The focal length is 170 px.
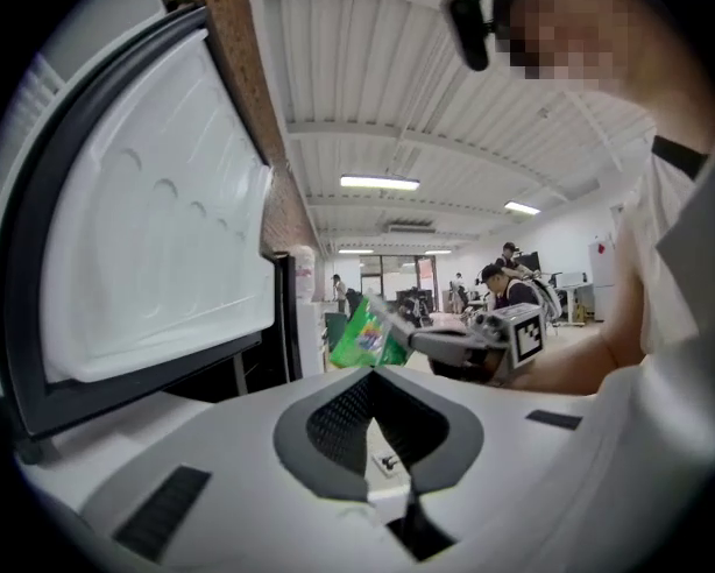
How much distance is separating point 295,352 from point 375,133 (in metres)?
2.372

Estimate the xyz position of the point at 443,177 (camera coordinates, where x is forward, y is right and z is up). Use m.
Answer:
(2.658, 1.523, 1.952)

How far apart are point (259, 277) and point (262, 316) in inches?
3.16

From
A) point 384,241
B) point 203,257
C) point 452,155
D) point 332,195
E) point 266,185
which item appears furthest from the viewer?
point 384,241

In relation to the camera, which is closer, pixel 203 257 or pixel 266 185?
pixel 203 257

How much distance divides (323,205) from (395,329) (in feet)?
11.508

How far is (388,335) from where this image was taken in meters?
0.230

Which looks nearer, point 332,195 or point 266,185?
point 266,185

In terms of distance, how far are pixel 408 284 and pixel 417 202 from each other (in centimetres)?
199.8

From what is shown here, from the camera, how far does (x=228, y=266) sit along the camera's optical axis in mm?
270

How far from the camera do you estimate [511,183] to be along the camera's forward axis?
2.485m

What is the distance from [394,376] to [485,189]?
167.15 inches

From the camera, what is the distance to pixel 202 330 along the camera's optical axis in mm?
200

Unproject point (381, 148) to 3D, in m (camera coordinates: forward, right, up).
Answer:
(2.049, 0.321, 1.911)

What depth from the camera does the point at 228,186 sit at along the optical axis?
0.245 meters

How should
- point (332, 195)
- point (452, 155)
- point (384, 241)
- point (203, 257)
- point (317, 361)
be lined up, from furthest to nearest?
point (384, 241)
point (332, 195)
point (452, 155)
point (317, 361)
point (203, 257)

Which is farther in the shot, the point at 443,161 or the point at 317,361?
the point at 443,161

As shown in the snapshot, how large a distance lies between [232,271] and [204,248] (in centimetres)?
7.7

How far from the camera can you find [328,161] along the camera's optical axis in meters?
2.255

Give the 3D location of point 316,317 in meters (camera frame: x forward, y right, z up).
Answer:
(1.414, -0.338, -0.254)

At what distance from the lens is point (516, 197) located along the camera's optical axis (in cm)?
286.8

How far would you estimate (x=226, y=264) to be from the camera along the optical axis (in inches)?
10.36

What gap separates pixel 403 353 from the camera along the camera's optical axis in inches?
9.28
